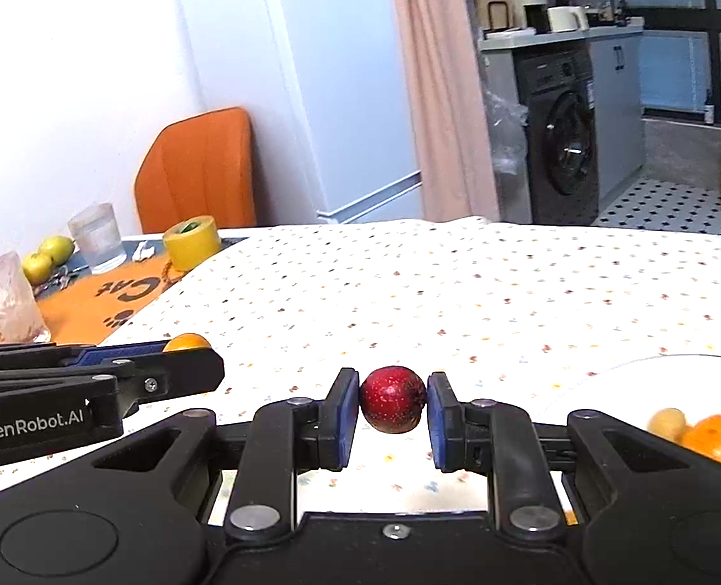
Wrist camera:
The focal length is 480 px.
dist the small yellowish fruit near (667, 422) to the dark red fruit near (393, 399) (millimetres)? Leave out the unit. 184
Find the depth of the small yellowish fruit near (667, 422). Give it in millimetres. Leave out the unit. 216
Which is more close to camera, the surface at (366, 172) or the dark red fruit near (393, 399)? dark red fruit near (393, 399)
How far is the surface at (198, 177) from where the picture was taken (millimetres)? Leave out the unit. 1248
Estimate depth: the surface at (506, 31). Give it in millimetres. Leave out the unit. 1447
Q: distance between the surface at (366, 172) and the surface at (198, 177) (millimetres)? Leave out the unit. 469
